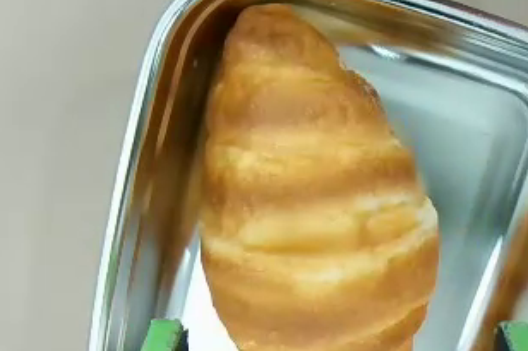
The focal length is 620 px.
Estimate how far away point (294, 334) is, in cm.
16.5
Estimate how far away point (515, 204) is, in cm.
19.8
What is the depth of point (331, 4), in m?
0.165
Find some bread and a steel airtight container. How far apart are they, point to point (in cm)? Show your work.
Bread: at (316, 285), depth ~ 16.1 cm
Steel airtight container: at (499, 130), depth ~ 19.3 cm
Offset in the image plane ~ 6.9 cm
Depth offset = 19.3 - 16.1 = 3.2 cm
Total distance = sqrt(offset in the image plane**2 + depth offset**2) = sqrt(6.9**2 + 3.2**2) = 7.6 cm
